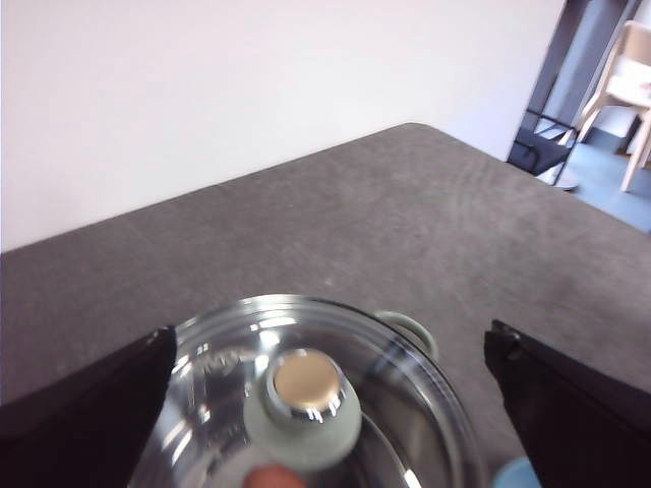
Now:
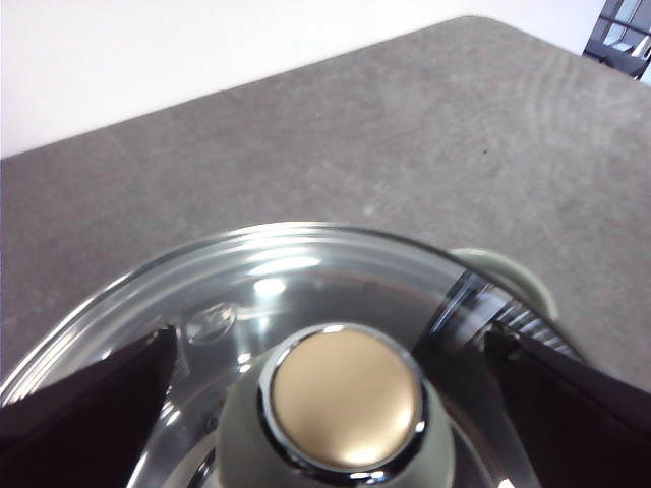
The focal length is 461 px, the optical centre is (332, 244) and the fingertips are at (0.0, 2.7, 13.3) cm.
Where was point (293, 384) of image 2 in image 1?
[284, 375]
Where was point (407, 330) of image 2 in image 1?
[353, 367]
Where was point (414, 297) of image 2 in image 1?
[354, 344]
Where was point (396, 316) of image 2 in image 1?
[341, 355]
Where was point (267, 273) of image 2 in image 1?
[262, 328]
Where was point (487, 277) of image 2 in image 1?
[396, 330]
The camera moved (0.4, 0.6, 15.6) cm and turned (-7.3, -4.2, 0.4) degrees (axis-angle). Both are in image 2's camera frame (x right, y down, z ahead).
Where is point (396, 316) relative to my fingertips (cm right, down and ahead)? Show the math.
Match in image 1: (341, 355)
Lens distortion: small
Corrected for the turn = (341, 355) rotated by (7.3, 4.2, -0.4) degrees = (375, 295)
Disparity in x = 375 - 396 = -21 px
Pixels from centre = 375 - 332 = 43 px
Depth = (focal length * move right - pixels from centre * move ahead) / disparity = (461 * 0.4 - 43 * 15.6) / (-21) = (184.4 - 670.8) / (-21) = -486.4 / (-21) = 23.2 cm
Right of the camera = (x - centre x) * depth / focal length = (396 - 332) * 23.2 / 461 = 3.2 cm
Down from the camera = (y - centre y) * depth / focal length = (316 - 244) * 23.2 / 461 = 3.6 cm
From the fingertips = (right, down, depth) - fingertips = (3.2, 3.6, 23.2) - (0.0, 2.7, 13.3) = (3.2, 0.9, 9.9) cm
Between the fingers? no
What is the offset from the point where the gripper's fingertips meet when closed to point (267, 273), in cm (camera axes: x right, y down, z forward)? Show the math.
Match in image 1: (262, 328)
Lens distortion: small
Corrected for the turn = (262, 328) rotated by (7.3, 4.2, -0.4) degrees = (297, 268)
Disparity in x = 297 - 267 = 30 px
Pixels from centre = 297 - 332 = -35 px
Depth = (focal length * move right - pixels from centre * move ahead) / disparity = (461 * 0.4 - (-35) * 15.6) / 30 = (184.4 - (-546)) / 30 = 730.4 / 30 = 24.3 cm
Right of the camera = (x - centre x) * depth / focal length = (267 - 332) * 24.3 / 461 = -3.4 cm
Down from the camera = (y - centre y) * depth / focal length = (273 - 244) * 24.3 / 461 = 1.5 cm
From the fingertips = (right, down, depth) - fingertips = (-3.4, 1.5, 24.3) - (0.0, 2.7, 13.3) = (-3.4, -1.2, 11.0) cm
Between the fingers? no
